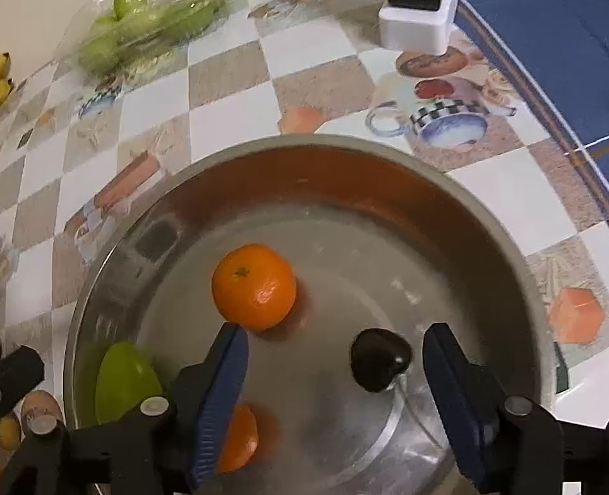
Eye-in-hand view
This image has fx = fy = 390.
Q1. How much distance separates the camera from the point at column 551, row 435 in meters? A rough figure will do. Answer in a sentence.
A1. I'd say 0.06 meters.

Q2. How much distance separates the camera from the point at column 272, row 467 in meters? A rough figure will do. Answer in a sentence.
A2. I'd say 0.17 meters.

Q3. How much distance separates the camera from the point at column 348, row 126 in meters? A rough figure will do. Answer in a sentence.
A3. I'd say 0.23 meters.

Q4. How much distance separates the camera from the point at column 289, row 279 in meters? A rough figure will do. Answer in a sentence.
A4. I'd say 0.18 meters.

Q5. How much distance separates the camera from the point at column 486, row 148 in meters? A rough figure will do. Answer in a sentence.
A5. I'd say 0.20 meters.

Q6. How much distance separates the camera from the point at column 284, row 231 in meters? A rough figure will do. Answer in a sentence.
A6. I'd say 0.21 meters.

Q7. How much is the distance from the point at column 486, row 148 to the point at column 289, row 279 in meters? A rough figure will do. Tell me briefly.
A7. Estimated: 0.14 meters.

Q8. Estimate the distance from the camera to the point at column 198, row 195. Give it in meters. A rough figure will do. Tell me briefly.
A8. Approximately 0.21 meters.

